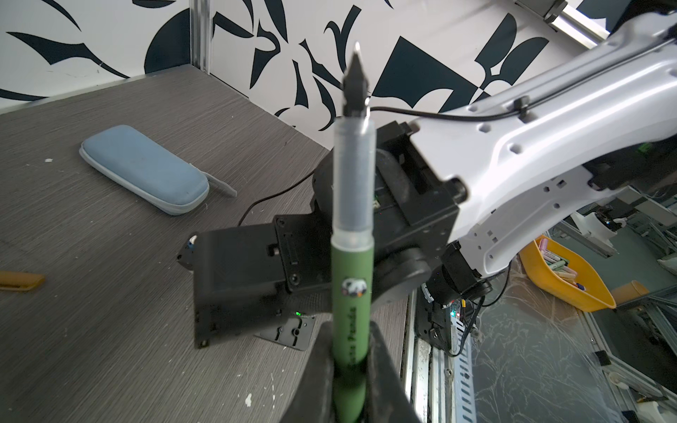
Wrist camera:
Q: Judging by the image, which way, down or up, should the yellow bin located at (591, 300) go to reach the pale blue case located at (118, 152)?
(A) down
(B) up
A: B
Q: In the picture, is the yellow bin located at (591, 300) further left or further right than the pale blue case located at (118, 152)?
(A) right
(B) left
A: A
Q: Thinking about the pale blue case located at (118, 152), would the yellow bin located at (591, 300) need to go farther away from the camera or closer to the camera to end up in the same spot?
(A) closer
(B) farther
A: A
Q: Looking at this image, is the pale blue case located at (118, 152) narrow enough for a gripper whose fingers open to 40 mm?
(A) Yes
(B) No
A: B
